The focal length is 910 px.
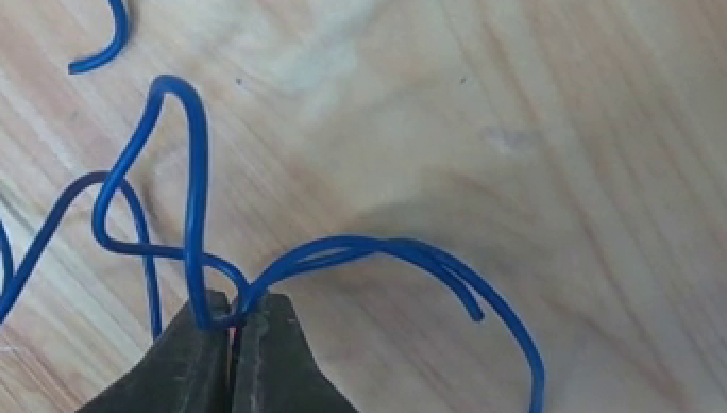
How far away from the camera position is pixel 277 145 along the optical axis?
13.9 centimetres

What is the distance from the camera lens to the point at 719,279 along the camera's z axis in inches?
5.10

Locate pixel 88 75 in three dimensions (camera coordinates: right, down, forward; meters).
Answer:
(-0.044, -0.021, 0.143)

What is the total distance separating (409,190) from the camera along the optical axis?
0.137m

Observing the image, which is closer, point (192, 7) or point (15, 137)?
point (192, 7)

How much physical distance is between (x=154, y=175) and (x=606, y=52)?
75 mm

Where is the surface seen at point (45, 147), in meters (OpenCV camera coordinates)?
(-0.056, -0.010, 0.155)

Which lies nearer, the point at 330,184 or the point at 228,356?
the point at 228,356

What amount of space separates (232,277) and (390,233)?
0.031 m

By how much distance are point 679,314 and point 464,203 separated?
34mm

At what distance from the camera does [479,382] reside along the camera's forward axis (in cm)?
15.5

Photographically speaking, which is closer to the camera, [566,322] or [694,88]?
[694,88]

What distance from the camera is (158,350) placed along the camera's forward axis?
0.113 m

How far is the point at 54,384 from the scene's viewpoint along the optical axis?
0.196 meters

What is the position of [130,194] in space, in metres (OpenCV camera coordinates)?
(-0.041, -0.002, 0.155)

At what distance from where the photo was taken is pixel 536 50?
4.65 inches

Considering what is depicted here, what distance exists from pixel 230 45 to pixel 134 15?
0.016 meters

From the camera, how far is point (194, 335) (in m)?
0.117

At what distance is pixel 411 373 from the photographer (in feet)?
0.521

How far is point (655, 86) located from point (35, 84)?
0.095 meters
